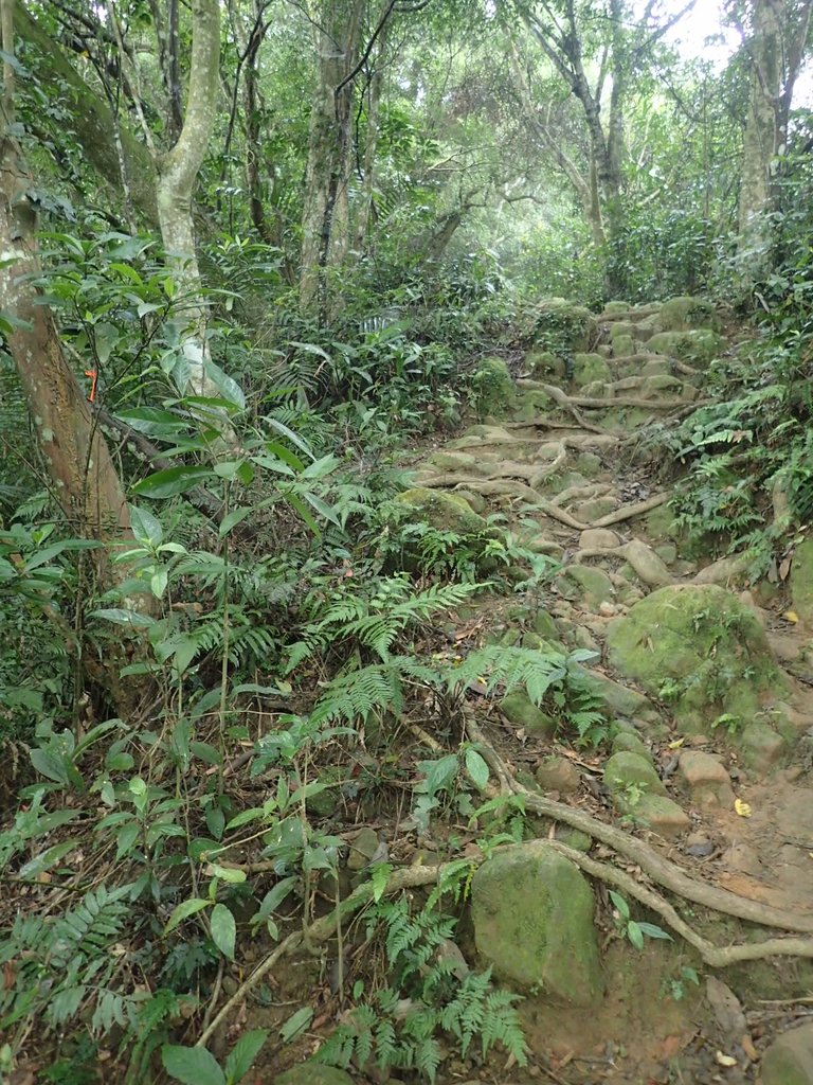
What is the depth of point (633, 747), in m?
3.252
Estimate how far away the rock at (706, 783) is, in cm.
313.5
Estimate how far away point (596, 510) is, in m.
5.551
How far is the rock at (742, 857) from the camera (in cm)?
277.9
